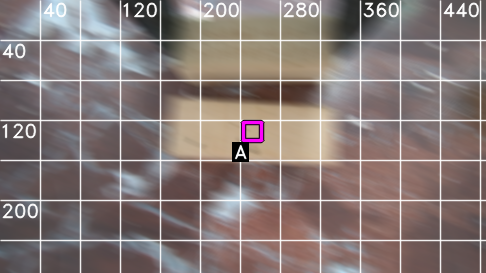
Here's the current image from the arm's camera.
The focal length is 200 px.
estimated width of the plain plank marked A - 2.6 centimetres
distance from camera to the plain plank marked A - 8.8 centimetres
